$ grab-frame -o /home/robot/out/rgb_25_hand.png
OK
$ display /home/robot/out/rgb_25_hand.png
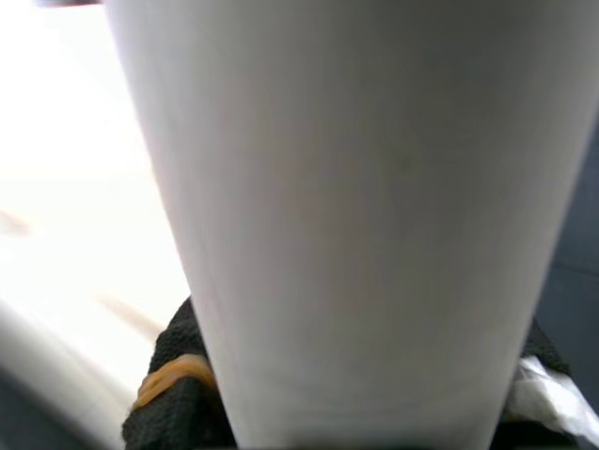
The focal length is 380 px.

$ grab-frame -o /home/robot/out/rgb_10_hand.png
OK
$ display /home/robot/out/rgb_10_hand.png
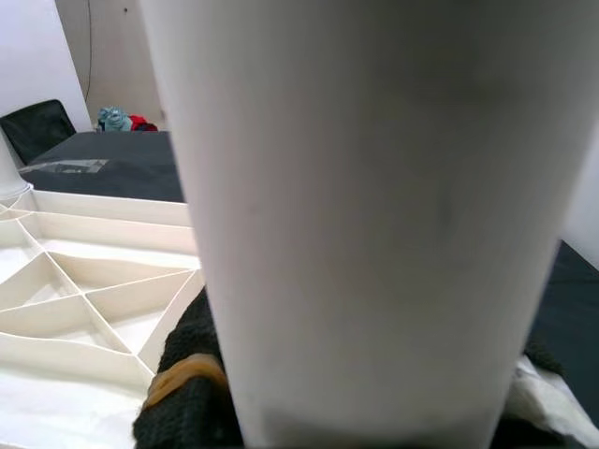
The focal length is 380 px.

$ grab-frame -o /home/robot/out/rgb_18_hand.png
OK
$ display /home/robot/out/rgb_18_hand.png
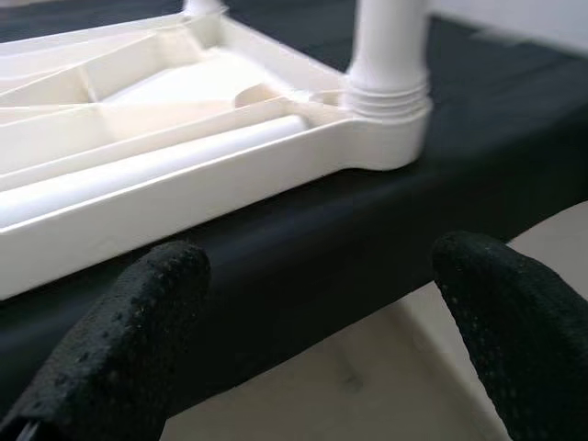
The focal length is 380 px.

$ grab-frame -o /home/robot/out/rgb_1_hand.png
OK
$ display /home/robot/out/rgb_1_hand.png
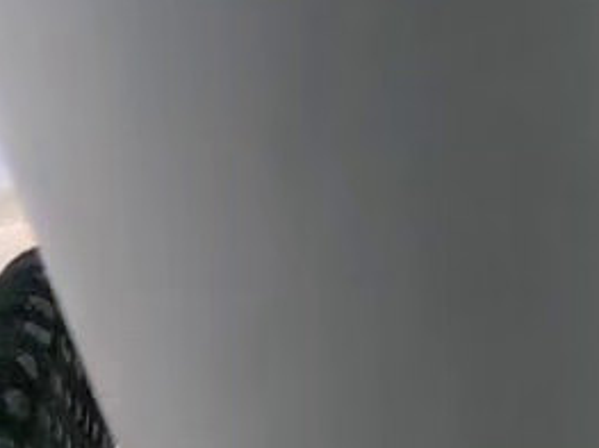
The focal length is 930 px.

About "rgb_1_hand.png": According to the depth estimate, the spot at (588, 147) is 4.8 cm from the camera.
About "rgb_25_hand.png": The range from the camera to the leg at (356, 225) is 4.6 cm.
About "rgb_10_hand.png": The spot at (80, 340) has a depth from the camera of 26.4 cm.
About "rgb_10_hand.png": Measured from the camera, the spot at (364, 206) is 4.6 cm away.
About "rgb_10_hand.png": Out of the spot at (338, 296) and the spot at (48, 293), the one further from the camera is the spot at (48, 293).
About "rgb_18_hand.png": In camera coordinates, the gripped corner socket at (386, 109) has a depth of 20.6 cm.
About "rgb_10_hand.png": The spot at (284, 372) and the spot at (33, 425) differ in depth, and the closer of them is the spot at (284, 372).
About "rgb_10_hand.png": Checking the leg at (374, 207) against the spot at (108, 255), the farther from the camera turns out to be the spot at (108, 255).
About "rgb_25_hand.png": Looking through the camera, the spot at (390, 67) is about 4.0 cm away.
